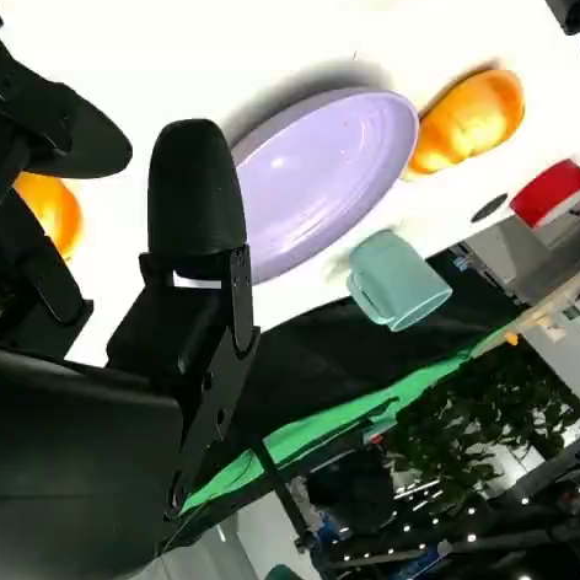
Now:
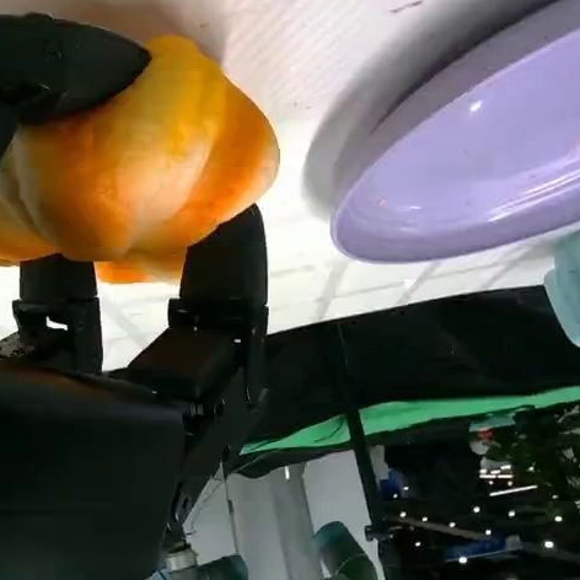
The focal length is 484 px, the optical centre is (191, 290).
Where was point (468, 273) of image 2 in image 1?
[299, 293]
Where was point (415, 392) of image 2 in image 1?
[303, 410]
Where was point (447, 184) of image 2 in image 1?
[251, 230]
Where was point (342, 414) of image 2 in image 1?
[249, 448]
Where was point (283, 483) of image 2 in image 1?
[221, 547]
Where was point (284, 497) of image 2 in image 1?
[226, 562]
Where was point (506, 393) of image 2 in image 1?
[370, 391]
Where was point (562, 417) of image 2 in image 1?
[440, 413]
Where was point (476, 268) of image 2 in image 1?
[302, 288]
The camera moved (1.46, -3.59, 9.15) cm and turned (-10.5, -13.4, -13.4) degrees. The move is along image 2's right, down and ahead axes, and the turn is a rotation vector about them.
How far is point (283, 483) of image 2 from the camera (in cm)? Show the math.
Same point in image 1: (221, 547)
Lens distortion: small
With the camera's turn undone = (221, 547) rotated by (10.5, 13.4, 13.4) degrees = (282, 461)
Parallax in y = 461 - 483 = -22 px
Pixels from centre = 461 - 290 = 171 px
Depth = (focal length × move down - pixels from centre × move ahead) / parallax = (484 × (-3.59) - 171 × 9.15) / (-22) = (-1737.56 - 1564.65) / (-22) = -3302.21 / (-22) = 150.1 cm
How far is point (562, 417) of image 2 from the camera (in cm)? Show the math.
Same point in image 1: (440, 413)
Lens distortion: small
With the camera's turn undone = (440, 413) rotated by (10.5, 13.4, 13.4) degrees = (558, 408)
Parallax in y = 408 - 417 = -9 px, too small to triangulate
Estimated depth ≈ 338.7 cm
